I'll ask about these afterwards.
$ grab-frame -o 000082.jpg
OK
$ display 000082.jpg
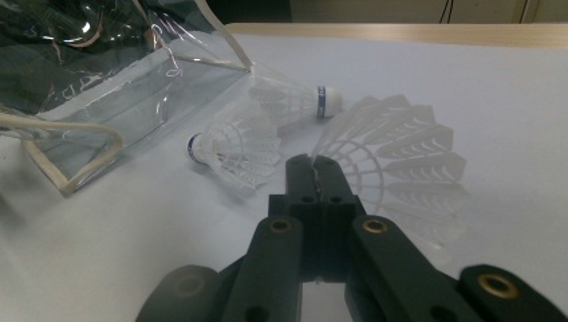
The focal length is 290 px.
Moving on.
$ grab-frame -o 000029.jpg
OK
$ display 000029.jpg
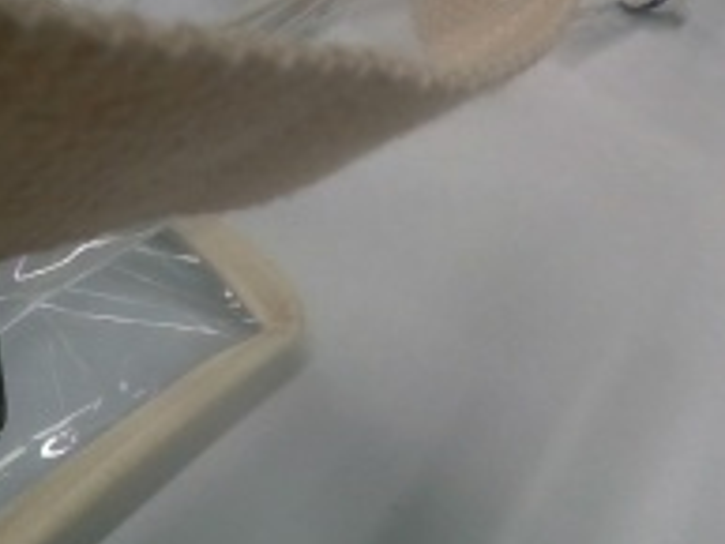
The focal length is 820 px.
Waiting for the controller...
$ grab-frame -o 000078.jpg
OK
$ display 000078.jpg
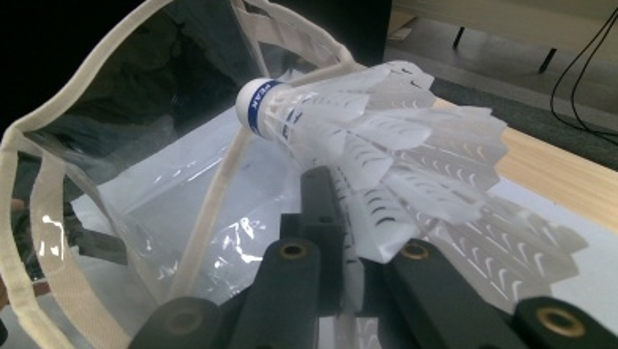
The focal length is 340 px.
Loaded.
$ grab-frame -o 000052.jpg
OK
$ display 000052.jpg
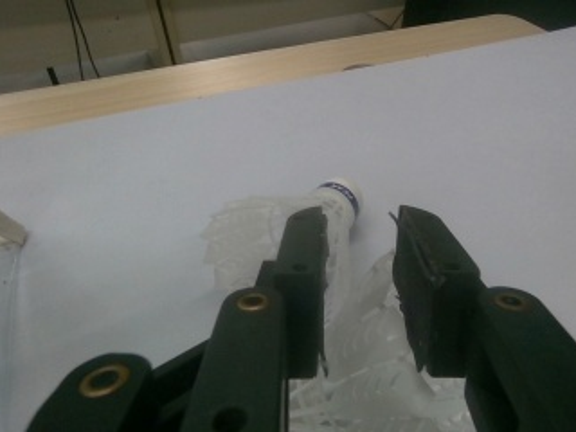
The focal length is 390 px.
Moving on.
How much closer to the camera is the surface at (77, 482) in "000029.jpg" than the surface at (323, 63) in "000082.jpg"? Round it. 20 cm.
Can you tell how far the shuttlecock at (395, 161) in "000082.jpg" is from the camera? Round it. 15 cm.
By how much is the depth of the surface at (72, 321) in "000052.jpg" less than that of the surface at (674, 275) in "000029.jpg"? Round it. 5 cm.
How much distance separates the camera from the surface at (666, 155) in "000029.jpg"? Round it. 27 cm.
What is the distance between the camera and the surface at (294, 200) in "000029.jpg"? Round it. 21 cm.
